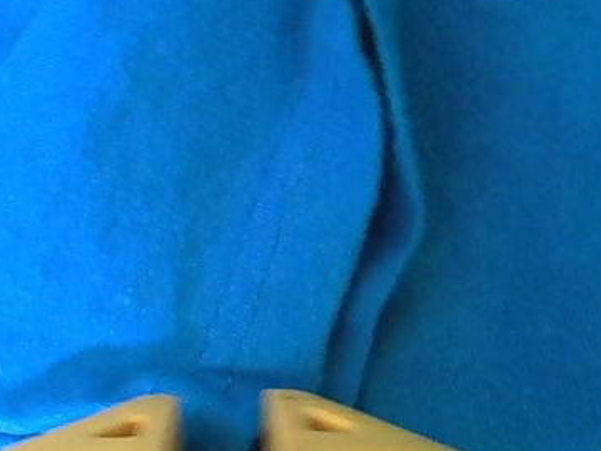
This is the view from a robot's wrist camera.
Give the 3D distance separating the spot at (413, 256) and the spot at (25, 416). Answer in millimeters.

74 mm.

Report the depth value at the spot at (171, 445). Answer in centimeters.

7.9 cm.

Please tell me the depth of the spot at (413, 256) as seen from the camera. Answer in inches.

4.3 in.

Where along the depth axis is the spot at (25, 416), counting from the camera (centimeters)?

11.5 cm.

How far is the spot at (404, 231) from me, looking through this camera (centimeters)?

10.6 cm.

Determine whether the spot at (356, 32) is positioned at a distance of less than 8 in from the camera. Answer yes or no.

Yes.

